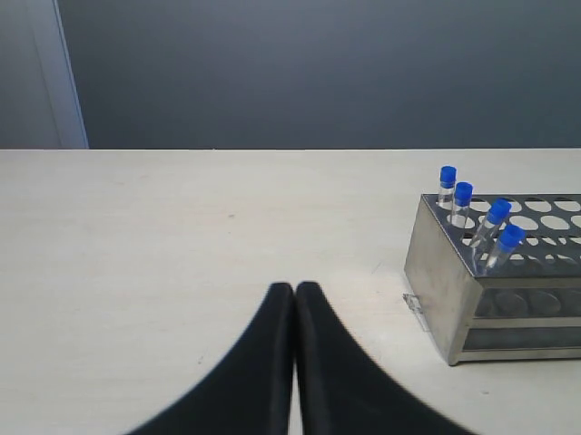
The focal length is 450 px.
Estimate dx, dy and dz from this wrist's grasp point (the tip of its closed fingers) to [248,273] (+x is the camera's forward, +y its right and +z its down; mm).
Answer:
(325, -42, 44)

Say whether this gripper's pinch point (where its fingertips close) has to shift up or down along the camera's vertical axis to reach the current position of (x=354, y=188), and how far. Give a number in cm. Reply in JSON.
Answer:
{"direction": "up", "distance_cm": 4.3}

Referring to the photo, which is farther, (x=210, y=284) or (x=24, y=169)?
(x=24, y=169)

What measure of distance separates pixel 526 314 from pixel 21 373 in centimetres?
37.6

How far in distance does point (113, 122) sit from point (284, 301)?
95.2 cm

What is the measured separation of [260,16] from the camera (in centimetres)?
85.5

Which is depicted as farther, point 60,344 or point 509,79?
point 509,79

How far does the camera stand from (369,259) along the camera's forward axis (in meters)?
0.47

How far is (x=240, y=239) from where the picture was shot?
494 mm

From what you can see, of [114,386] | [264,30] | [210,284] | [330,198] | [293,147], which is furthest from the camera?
[293,147]

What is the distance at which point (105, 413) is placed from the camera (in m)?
0.31

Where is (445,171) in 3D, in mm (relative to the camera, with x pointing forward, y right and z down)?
(398, 139, -23)

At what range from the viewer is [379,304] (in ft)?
1.35

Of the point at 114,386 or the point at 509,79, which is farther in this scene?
the point at 509,79

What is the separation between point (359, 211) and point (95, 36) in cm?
63.9

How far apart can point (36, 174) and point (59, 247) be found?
194mm

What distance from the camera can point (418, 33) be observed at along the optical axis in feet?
2.93

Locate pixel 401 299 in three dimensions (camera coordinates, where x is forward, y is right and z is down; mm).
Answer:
(419, 105, 96)

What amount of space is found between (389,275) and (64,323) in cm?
30.0

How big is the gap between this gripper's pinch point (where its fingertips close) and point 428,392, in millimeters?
257

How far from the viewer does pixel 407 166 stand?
674 mm

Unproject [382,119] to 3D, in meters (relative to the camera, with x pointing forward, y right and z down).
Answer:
(0.988, 0.207, -0.173)

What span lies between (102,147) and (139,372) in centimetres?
75.3

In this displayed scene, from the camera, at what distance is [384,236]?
1.672 ft

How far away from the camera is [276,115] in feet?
3.18

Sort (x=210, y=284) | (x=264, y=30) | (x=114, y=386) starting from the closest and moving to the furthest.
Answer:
(x=114, y=386)
(x=210, y=284)
(x=264, y=30)

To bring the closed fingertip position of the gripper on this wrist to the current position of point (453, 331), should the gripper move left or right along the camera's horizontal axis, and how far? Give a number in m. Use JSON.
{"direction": "right", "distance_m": 0.123}
